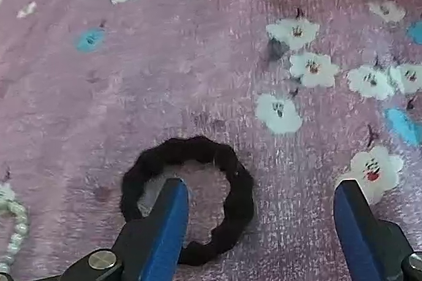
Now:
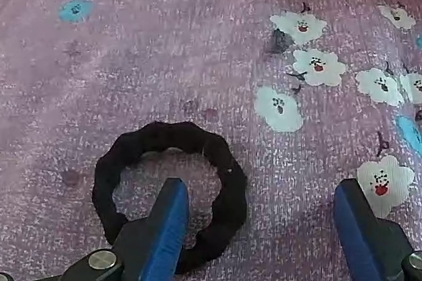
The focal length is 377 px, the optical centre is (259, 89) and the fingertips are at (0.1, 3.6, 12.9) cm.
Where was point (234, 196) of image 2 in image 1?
[241, 195]
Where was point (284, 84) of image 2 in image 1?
[282, 89]
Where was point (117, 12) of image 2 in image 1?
[128, 38]
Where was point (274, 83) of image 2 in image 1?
[273, 89]
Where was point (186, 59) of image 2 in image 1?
[193, 76]
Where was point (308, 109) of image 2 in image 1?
[306, 110]
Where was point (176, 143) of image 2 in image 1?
[190, 155]
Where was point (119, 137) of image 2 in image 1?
[141, 153]
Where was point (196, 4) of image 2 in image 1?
[198, 22]
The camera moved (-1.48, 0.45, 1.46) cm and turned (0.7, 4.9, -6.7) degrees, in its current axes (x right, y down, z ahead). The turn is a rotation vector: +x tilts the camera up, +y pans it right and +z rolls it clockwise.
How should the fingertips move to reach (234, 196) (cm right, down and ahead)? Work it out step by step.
Same point in image 1: (241, 195)
Lens distortion: small
Without the rotation = (241, 195) rotated by (-0.7, -4.9, 6.7) degrees = (196, 196)
Shift in x = 196 - 234 = -38 px
Pixels from centre = 196 - 259 = -63 px
Depth = (focal length · move right - pixels from centre · move ahead) / shift = (377 · (-1.48) - (-63) · 1.46) / (-38) = (-557.96 - (-91.98)) / (-38) = -465.98 / (-38) = 12.3 cm
Right of the camera = (x - centre x) · depth / focal length = (234 - 259) · 12.3 / 377 = -0.8 cm
Down from the camera = (y - centre y) · depth / focal length = (196 - 89) · 12.3 / 377 = 3.5 cm
From the fingertips = (right, down, depth) - fingertips = (-0.8, 3.5, 12.3) - (0.1, 3.6, 12.9) = (-0.9, -0.1, -0.6) cm
Between the fingers? yes
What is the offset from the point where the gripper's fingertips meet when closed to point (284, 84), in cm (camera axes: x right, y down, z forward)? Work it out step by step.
Same point in image 1: (282, 89)
Lens distortion: small
Without the rotation = (282, 89) rotated by (-0.7, -4.9, 6.7) degrees = (249, 94)
Shift in x = 249 - 284 = -35 px
Pixels from centre = 249 - 259 = -10 px
Depth = (focal length · move right - pixels from centre · move ahead) / shift = (377 · (-1.48) - (-10) · 1.46) / (-35) = (-557.96 - (-14.6)) / (-35) = -543.36 / (-35) = 15.5 cm
Right of the camera = (x - centre x) · depth / focal length = (284 - 259) · 15.5 / 377 = 1.0 cm
Down from the camera = (y - centre y) · depth / focal length = (84 - 89) · 15.5 / 377 = -0.2 cm
From the fingertips = (right, down, depth) - fingertips = (1.0, -0.2, 15.5) - (0.1, 3.6, 12.9) = (0.9, -3.8, 2.6) cm
Between the fingers? no
